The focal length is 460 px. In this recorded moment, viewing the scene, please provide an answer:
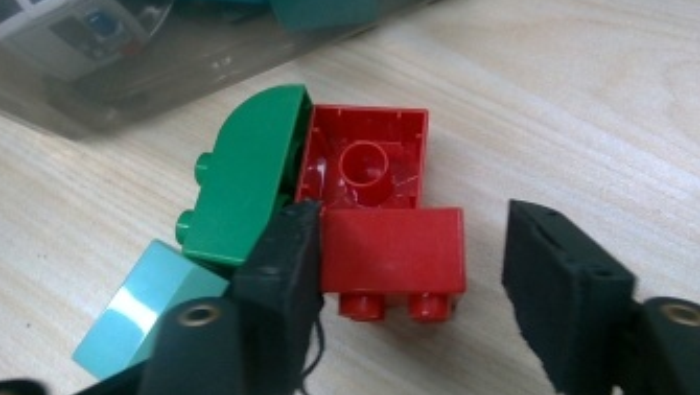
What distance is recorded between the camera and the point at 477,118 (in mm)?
140

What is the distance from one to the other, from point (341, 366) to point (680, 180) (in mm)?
109

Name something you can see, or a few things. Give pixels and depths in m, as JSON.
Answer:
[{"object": "green rounded brick", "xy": [247, 178], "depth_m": 0.111}, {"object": "pale turquoise block", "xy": [147, 304], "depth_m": 0.104}, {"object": "red brick", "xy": [393, 249], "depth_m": 0.086}, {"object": "small white toy vehicle", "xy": [49, 1], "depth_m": 0.132}]

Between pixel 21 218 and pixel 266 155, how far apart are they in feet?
0.323

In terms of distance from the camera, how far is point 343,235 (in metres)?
0.088

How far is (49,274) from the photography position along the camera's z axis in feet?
0.479

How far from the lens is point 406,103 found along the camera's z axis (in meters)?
0.145

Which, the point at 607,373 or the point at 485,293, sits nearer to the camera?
the point at 607,373

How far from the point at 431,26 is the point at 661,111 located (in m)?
0.077

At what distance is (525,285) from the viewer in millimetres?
83

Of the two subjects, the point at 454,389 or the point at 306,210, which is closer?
the point at 306,210

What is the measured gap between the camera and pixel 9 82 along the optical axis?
0.121 metres

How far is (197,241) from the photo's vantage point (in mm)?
108

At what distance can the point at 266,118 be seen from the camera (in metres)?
0.116

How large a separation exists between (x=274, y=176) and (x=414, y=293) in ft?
0.149

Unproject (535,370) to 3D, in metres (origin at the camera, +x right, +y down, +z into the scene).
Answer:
(0.048, 0.045, 0.114)

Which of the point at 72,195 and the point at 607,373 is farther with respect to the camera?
the point at 72,195

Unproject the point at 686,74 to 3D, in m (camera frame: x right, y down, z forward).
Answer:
(0.103, -0.038, 0.134)
